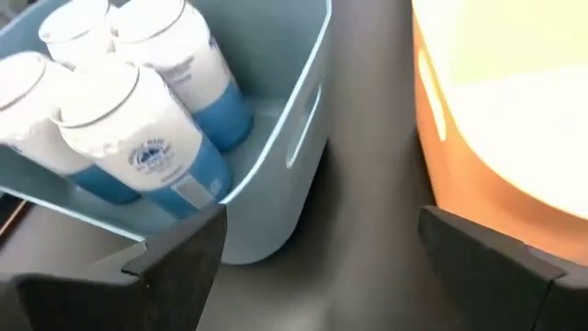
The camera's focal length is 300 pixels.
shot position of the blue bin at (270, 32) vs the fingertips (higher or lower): higher
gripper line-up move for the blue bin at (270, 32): left: 0.031 m, up: 0.076 m
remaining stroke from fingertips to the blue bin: 0.155 m
